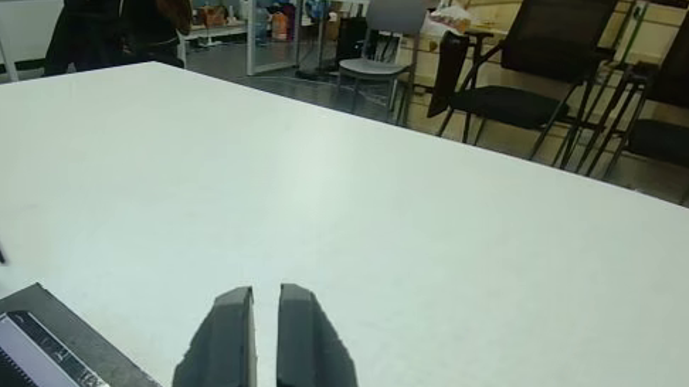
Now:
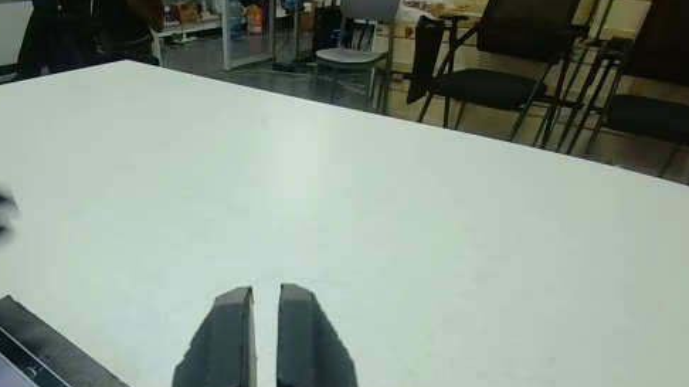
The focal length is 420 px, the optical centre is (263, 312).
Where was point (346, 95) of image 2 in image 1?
[367, 106]
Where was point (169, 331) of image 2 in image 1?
[187, 325]
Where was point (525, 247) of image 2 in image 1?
[540, 264]
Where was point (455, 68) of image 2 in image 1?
[478, 85]
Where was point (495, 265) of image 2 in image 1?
[509, 281]
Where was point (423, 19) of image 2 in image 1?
[448, 34]
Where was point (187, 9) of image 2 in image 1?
[214, 13]
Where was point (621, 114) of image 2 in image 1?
[643, 138]
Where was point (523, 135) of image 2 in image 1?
[543, 154]
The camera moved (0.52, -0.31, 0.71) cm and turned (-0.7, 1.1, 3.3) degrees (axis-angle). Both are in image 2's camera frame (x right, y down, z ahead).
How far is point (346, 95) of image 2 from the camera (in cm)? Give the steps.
Same point in image 1: (367, 106)
Lens distortion: small
Without the rotation = (367, 106) rotated by (0.7, -1.1, -3.3) degrees = (347, 95)
Parallax in x = 347 − 346 = 1 px, too small to triangulate
Estimated depth ≈ 293.7 cm
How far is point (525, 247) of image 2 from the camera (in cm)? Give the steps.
Same point in image 1: (540, 264)
Lens distortion: small
Without the rotation = (540, 264) rotated by (0.7, -1.1, -3.3) degrees = (526, 244)
Parallax in y = 244 − 247 = -3 px, too small to triangulate
Estimated depth ≈ 33.1 cm
